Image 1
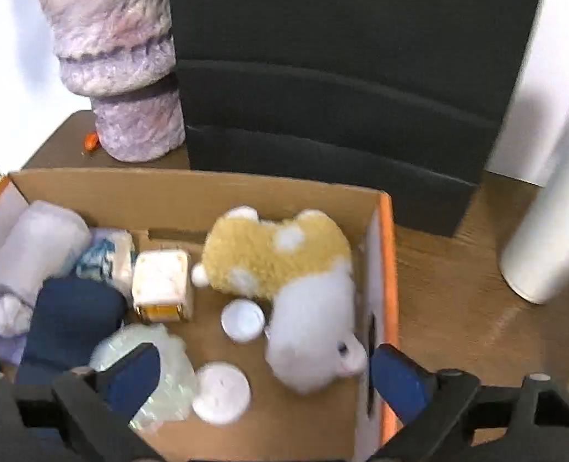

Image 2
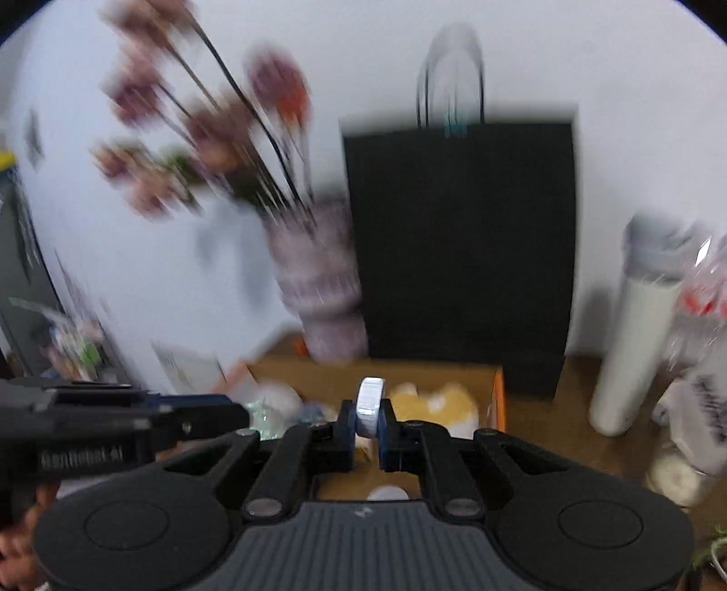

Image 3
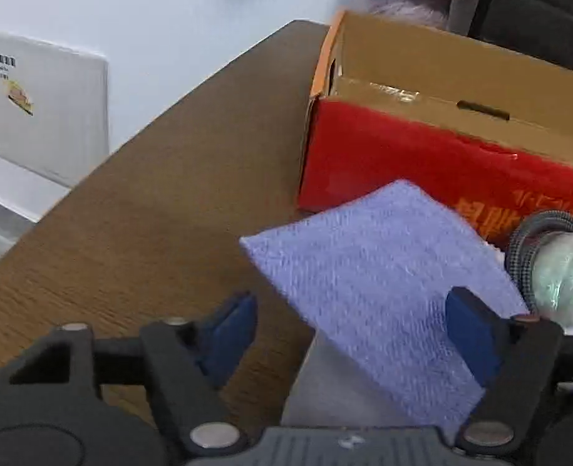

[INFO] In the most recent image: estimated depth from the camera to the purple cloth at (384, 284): 15.7 centimeters
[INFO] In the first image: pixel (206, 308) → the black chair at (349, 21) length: 22.6 centimeters
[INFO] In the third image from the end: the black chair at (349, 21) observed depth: 24.2 centimeters
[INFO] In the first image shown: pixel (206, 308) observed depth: 29.4 centimeters
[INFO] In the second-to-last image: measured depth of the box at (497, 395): 30.0 centimeters
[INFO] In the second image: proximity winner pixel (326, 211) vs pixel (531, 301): pixel (531, 301)
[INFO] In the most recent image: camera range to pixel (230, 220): 25.2 centimeters
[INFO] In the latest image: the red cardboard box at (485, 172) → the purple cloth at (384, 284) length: 11.0 centimeters
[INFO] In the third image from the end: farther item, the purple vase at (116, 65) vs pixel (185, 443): the purple vase at (116, 65)
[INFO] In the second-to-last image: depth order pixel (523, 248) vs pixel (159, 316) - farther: pixel (159, 316)
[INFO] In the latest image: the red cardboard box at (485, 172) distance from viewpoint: 22.7 centimeters
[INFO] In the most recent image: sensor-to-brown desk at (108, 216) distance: 23.9 centimeters
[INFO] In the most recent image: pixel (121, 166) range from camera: 27.5 centimeters
